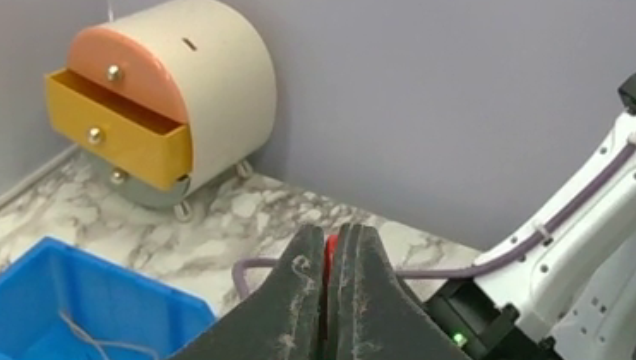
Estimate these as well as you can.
The depth of the surface at (367, 179) exceeds that of the surface at (532, 318) by twenty-two inches.
Of the surface at (264, 307) and the surface at (72, 218), the one farther from the camera is the surface at (72, 218).
The camera's distance to the surface at (14, 81) comes out to forty inches.
The surface at (522, 299) sits twenty-one inches from the camera.
The depth of the surface at (549, 187) is thirty-eight inches.
The distance from the surface at (264, 307) to the surface at (14, 81) is thirty-nine inches.
